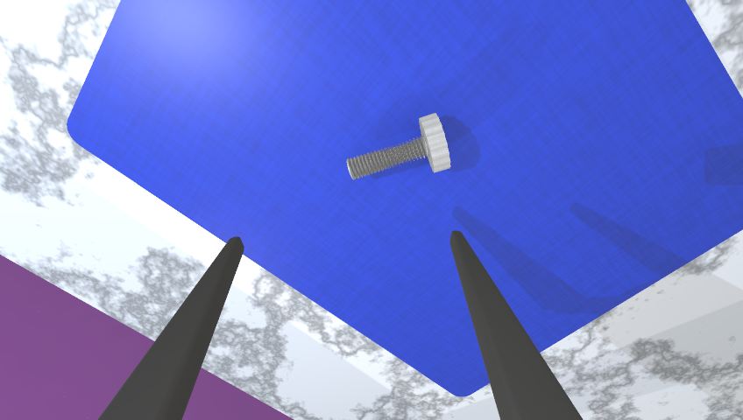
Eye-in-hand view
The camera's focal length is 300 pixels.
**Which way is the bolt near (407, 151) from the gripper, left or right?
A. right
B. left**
A

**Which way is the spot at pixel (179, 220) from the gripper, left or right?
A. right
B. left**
B

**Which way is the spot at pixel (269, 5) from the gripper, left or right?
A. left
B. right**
A

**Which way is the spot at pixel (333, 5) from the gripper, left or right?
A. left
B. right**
A

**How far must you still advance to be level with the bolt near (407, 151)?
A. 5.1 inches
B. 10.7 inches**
A

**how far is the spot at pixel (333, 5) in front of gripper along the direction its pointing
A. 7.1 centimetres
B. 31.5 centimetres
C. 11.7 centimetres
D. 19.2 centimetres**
D

